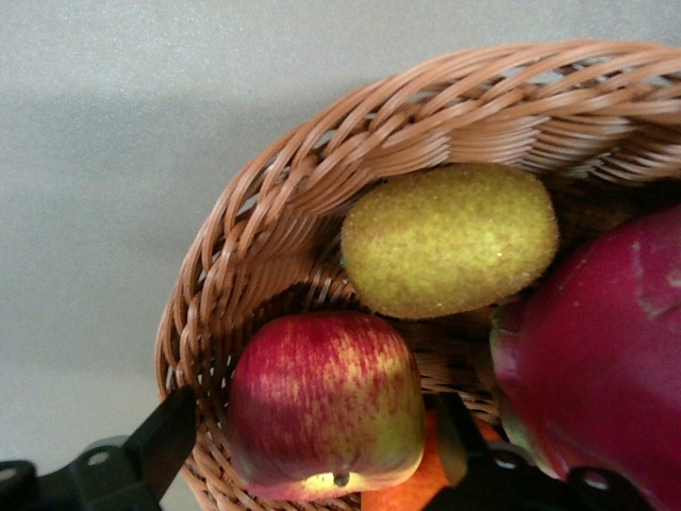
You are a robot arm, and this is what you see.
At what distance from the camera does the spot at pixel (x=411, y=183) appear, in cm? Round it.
12
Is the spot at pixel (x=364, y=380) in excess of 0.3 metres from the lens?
No.
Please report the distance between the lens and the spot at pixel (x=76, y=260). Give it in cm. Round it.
21
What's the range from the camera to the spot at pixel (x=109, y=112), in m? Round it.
0.18
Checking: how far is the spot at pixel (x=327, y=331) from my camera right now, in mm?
139
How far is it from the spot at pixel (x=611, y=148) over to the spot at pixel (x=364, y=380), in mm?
103
